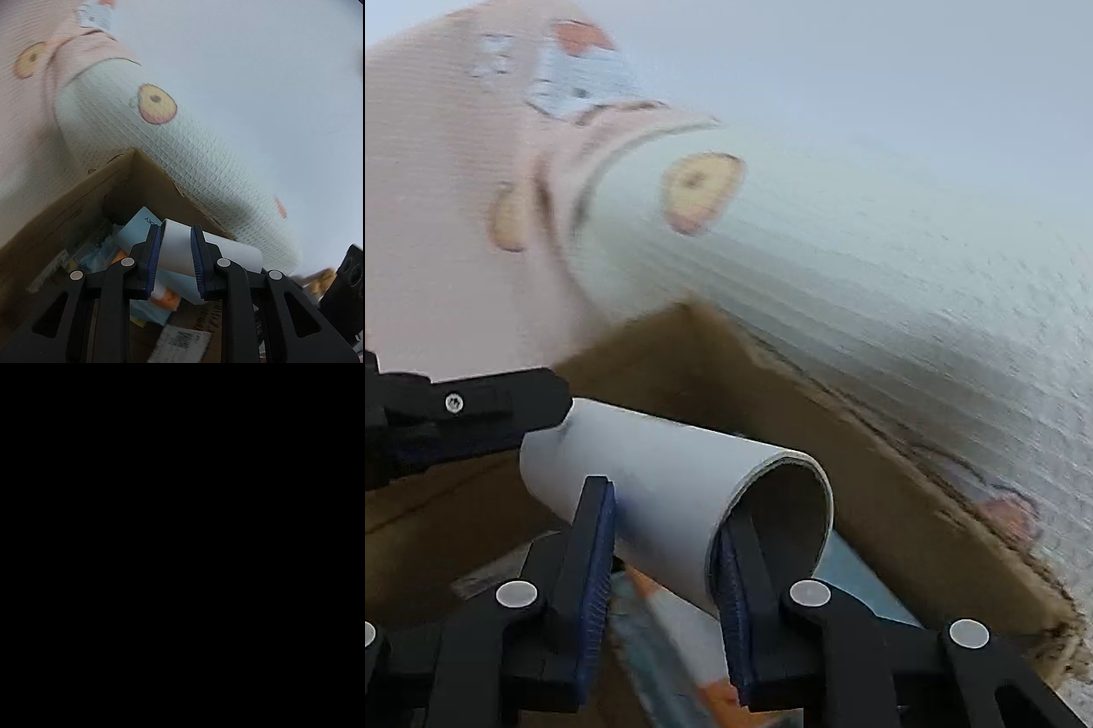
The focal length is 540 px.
Q1. How far off is the white tube at pixel (678, 485) from the cardboard box at pixel (834, 433)?
A1. Approximately 10.1 centimetres.

Q2. What's the distance between the spot at (582, 247) and the spot at (631, 643)?
A2. About 26.8 centimetres.

Q3. What is the distance between the camera and the white tube at pixel (678, 485)?
A3. 11.3 centimetres, roughly.

Q4. What is the depth value of the cardboard box at pixel (834, 433)?
A4. Depth: 20.0 centimetres.

Q5. If I drew a straight line from the spot at (843, 9) to the spot at (465, 160), how long would it be?
A5. I'd say 34.4 centimetres.

